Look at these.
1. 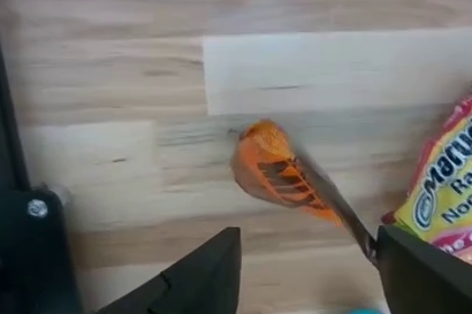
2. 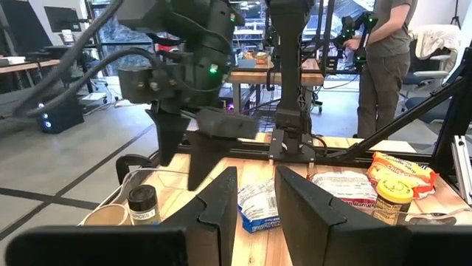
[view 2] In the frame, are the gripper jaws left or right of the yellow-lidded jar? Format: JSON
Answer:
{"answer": "left"}
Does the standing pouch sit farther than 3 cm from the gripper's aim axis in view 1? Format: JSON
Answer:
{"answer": false}
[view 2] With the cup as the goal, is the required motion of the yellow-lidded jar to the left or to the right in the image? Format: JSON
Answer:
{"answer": "left"}
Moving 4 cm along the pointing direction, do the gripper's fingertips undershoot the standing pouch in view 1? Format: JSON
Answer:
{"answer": true}
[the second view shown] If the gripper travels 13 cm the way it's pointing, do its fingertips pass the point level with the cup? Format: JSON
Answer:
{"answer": false}
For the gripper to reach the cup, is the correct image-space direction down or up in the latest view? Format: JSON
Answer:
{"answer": "down"}
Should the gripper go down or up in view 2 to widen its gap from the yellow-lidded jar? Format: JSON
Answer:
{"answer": "up"}
